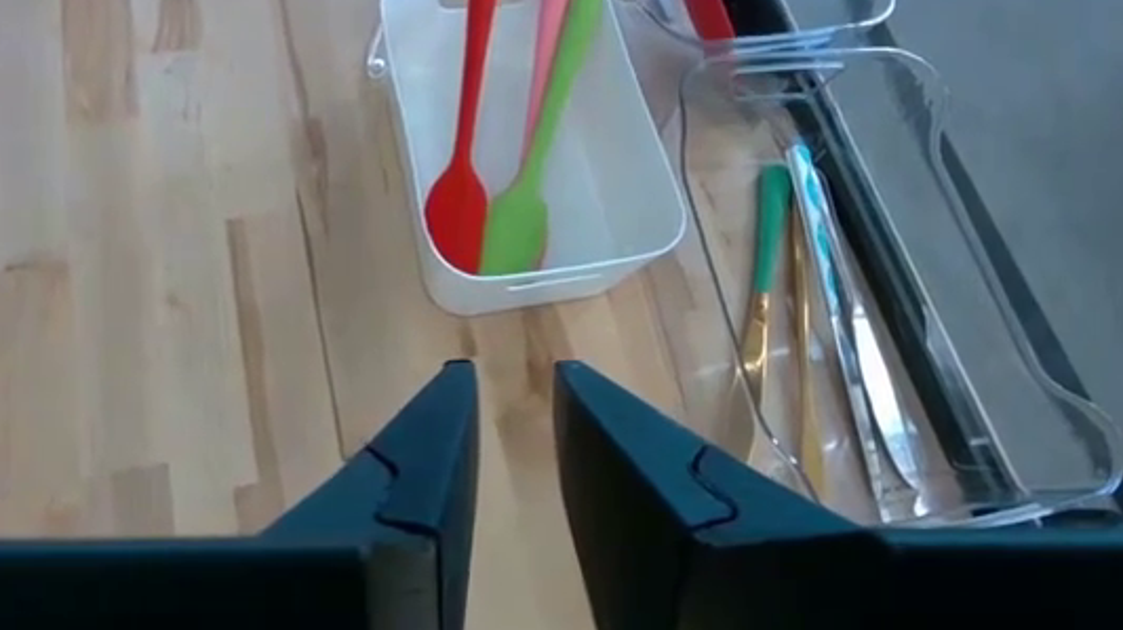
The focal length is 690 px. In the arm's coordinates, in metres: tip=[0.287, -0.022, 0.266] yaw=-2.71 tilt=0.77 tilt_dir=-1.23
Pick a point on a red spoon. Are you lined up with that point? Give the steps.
Red spoon: at (456, 203)
Spot straight below the gripper: (439, 520)
Error right in the picture ≈ 0.004 m
Error up in the picture ≈ 0.174 m
Picture right, in the arm's axes = (cos(yaw), sin(yaw)) = (cos(-2.71), sin(-2.71)) = (-0.908, -0.418)
Picture up, in the arm's axes = (-sin(yaw), cos(yaw)) = (0.418, -0.908)
Move = error right × picture right + error up × picture up = 0.004 × (-0.908, -0.418) + 0.174 × (0.418, -0.908) = (0.069, -0.160) m
New position = tip + move = (0.287, -0.022) + (0.069, -0.160) = (0.356, -0.182) m
Distance to move = √(0.069² + (-0.160)²) = 0.174 m
Lined up (within 0.02 m)? 0.174 ≥ 0.02, so no
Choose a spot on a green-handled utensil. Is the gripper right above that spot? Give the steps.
Green-handled utensil: at (517, 213)
Spot straight below the gripper: (439, 520)
Error right in the picture ≈ 0.041 m
Error up in the picture ≈ 0.170 m
Picture right, in the arm's axes = (cos(yaw), sin(yaw)) = (cos(-2.71), sin(-2.71)) = (-0.908, -0.418)
Picture up, in the arm's axes = (-sin(yaw), cos(yaw)) = (0.418, -0.908)
Move = error right × picture right + error up × picture up = 0.041 × (-0.908, -0.418) + 0.170 × (0.418, -0.908) = (0.034, -0.171) m
New position = tip + move = (0.287, -0.022) + (0.034, -0.171) = (0.321, -0.193) m
Distance to move = √(0.034² + (-0.171)²) = 0.174 m
Lined up (within 0.02 m)? 0.174 ≥ 0.02, so no
